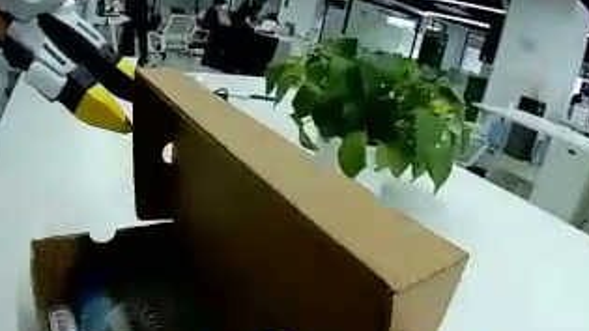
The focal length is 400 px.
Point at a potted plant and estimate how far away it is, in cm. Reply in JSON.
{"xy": [395, 116], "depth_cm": 62.4}
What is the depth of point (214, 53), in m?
3.06
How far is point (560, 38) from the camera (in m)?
4.77
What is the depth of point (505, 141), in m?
4.62
